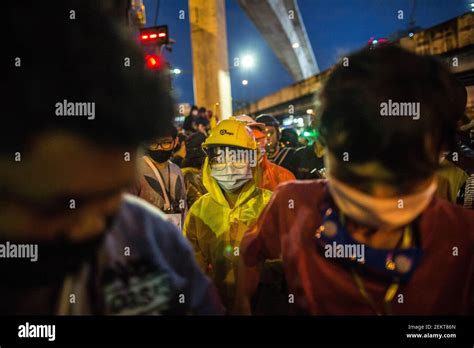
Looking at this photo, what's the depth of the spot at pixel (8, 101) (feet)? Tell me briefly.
5.0 feet.
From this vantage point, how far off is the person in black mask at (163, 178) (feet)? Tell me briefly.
Estimated at 9.6 feet.
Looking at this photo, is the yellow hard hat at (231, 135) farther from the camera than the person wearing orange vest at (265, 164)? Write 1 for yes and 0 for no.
0
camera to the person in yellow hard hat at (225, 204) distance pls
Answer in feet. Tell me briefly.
Roughly 8.4 feet.
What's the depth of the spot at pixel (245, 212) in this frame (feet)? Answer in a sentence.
I'd say 8.2 feet.
